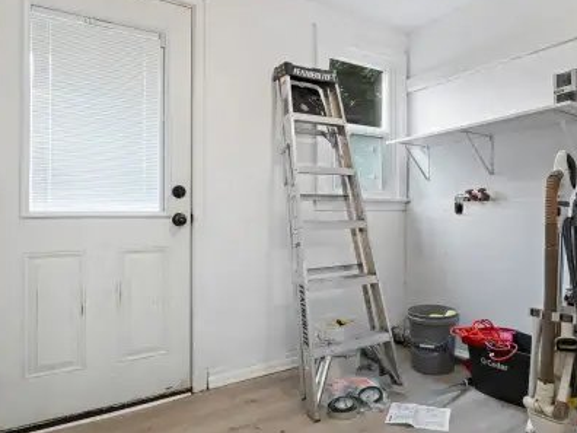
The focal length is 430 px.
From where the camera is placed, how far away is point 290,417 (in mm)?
2120

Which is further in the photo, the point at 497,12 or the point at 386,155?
the point at 386,155

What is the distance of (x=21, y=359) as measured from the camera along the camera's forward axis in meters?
2.14

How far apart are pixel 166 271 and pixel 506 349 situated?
1841 mm

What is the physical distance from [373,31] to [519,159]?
1447 millimetres

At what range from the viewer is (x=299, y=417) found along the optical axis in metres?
2.12

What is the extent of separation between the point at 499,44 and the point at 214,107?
1807 millimetres

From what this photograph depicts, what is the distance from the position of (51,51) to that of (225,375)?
188cm

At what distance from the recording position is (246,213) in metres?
2.63

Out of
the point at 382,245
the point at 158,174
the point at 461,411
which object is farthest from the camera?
the point at 382,245

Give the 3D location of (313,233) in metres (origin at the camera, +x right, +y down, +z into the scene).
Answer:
(0.18, 0.11, 2.83)

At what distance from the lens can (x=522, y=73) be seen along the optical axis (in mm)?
2364

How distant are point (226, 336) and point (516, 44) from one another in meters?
2.47

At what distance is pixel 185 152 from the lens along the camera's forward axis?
2461mm

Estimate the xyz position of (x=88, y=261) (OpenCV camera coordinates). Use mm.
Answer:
(-944, 212, 2255)

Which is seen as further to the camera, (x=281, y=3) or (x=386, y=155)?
(x=386, y=155)

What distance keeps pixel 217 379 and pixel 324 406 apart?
672 mm

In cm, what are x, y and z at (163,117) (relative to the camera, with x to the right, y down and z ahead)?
(-65, -54, 242)

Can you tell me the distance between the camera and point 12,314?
2.13 metres

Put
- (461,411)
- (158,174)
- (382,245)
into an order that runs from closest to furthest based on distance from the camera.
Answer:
(461,411), (158,174), (382,245)

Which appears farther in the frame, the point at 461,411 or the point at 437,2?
the point at 437,2

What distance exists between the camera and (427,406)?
2.12 meters

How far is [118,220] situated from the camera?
2311 mm
